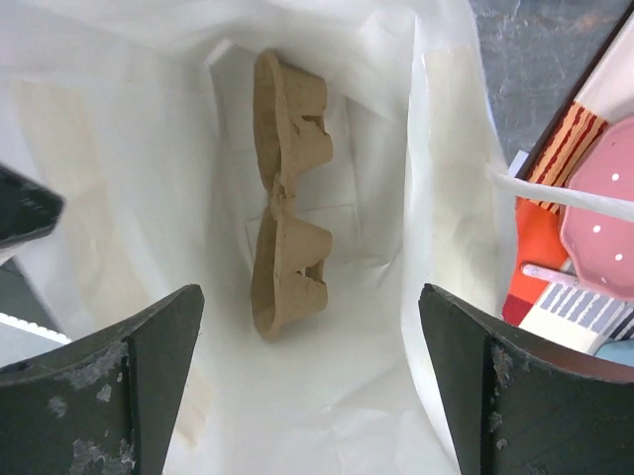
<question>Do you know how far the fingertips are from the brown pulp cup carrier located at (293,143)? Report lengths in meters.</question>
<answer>0.146 m</answer>
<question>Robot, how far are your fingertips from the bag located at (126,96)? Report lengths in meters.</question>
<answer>0.132 m</answer>
